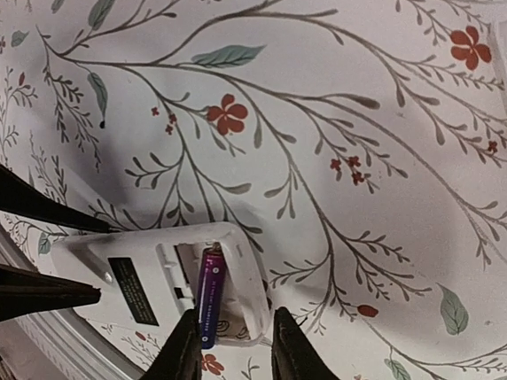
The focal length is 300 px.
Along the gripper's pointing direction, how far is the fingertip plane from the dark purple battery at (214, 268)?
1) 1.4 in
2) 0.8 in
2)

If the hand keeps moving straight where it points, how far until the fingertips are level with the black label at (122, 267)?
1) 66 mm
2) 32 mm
2)

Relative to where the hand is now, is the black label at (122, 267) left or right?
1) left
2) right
1)

